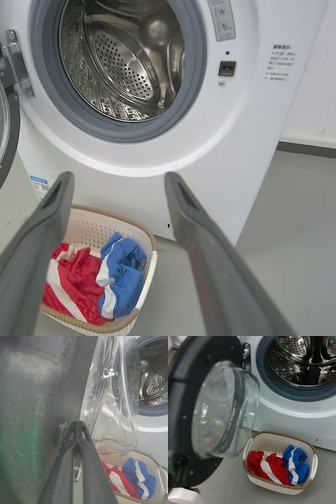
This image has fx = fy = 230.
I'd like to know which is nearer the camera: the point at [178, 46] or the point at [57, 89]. point at [57, 89]
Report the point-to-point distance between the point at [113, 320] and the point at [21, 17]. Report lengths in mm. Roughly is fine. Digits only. 622
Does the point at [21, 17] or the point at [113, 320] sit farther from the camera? point at [113, 320]
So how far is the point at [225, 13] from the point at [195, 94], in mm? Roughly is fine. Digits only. 122
